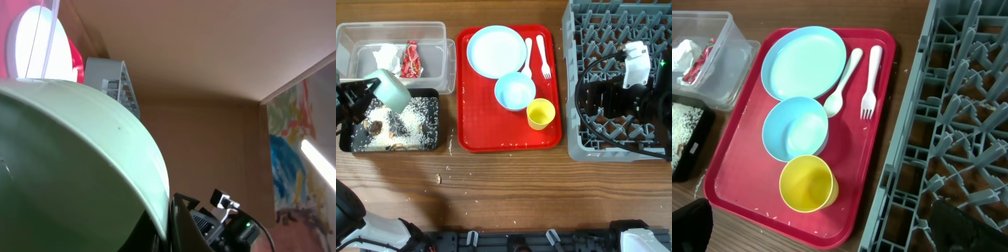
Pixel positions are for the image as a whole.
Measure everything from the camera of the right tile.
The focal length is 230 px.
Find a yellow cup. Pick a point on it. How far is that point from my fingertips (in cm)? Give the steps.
Where the fingertips would meet: pixel (820, 210), depth ≈ 9.5 cm
Yellow cup: pixel (805, 184), depth ≈ 35.9 cm
Forward = object depth − fingertip depth = 35.9 − 9.5 = 26.4 cm
Right of the fingertips ≈ -2.3 cm
Down from the fingertips ≈ 5.6 cm
Distance = √(forward² + right² + down²) = √(26.4² + (-2.3)² + 5.6²) = 27.1 cm
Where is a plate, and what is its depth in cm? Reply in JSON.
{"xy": [802, 63], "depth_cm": 48.8}
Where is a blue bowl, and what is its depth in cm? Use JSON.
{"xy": [794, 129], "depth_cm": 43.3}
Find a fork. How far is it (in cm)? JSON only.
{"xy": [871, 78], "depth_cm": 41.8}
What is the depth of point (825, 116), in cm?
38.4
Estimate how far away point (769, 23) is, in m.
0.573
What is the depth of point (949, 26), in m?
0.401
